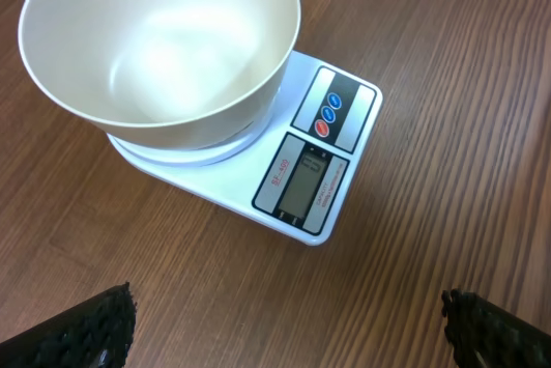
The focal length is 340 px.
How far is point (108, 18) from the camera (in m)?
0.252
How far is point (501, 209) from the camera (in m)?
0.277
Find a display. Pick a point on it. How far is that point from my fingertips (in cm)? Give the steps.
Where the fingertips would meet: at (294, 307), depth ≈ 9.5 cm
Display: at (312, 166), depth ≈ 26.3 cm
Ahead = object depth - fingertip depth = 26.3 - 9.5 = 16.8 cm
Right of the fingertips ≈ 1.2 cm
Down from the fingertips ≈ -5.1 cm
Distance = √(ahead² + right² + down²) = √(16.8² + 1.2² + (-5.1)²) = 17.6 cm
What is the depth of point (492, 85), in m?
0.321
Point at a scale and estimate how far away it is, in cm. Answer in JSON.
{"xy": [274, 174], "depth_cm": 25.6}
